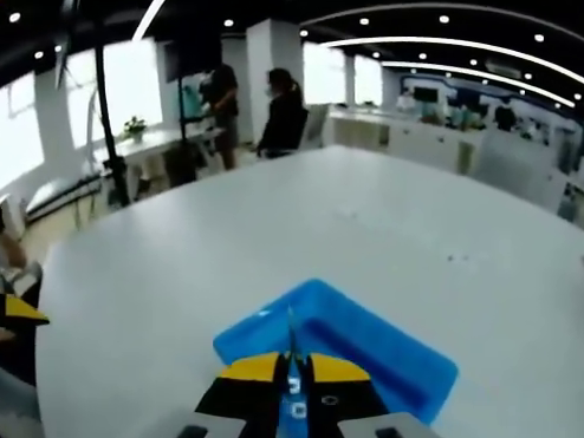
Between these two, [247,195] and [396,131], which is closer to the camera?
[247,195]

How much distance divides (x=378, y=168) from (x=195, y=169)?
179.5cm

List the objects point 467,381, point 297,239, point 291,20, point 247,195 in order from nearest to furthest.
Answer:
point 467,381 < point 297,239 < point 247,195 < point 291,20

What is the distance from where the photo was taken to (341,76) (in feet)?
16.28

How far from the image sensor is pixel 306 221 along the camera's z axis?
0.47 metres

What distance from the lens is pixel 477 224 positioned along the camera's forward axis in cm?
44.1

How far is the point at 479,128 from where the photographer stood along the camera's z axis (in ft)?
11.95

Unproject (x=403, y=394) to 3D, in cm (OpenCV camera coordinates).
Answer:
(10.2, 15.8, 16.9)

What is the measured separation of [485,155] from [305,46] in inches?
173.70

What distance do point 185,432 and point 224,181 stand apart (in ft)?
2.33

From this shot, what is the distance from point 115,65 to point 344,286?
440.1 centimetres

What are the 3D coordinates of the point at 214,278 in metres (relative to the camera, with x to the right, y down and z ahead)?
(-0.109, 0.082, 0.332)

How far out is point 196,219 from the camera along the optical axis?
0.50 metres

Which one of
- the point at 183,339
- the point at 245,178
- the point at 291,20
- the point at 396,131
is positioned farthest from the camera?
the point at 291,20

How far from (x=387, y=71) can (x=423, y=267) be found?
20.871 ft

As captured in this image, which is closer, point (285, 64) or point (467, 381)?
point (467, 381)

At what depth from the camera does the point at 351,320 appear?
0.717 feet

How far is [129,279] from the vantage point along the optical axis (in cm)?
32.4

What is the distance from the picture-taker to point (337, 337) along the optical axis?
23.3cm

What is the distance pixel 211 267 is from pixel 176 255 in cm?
7.8

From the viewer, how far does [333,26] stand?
352.6 centimetres

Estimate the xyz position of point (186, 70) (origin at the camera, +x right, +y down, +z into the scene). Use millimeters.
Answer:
(-714, -1022, 1374)

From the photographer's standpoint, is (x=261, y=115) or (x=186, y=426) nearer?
(x=186, y=426)
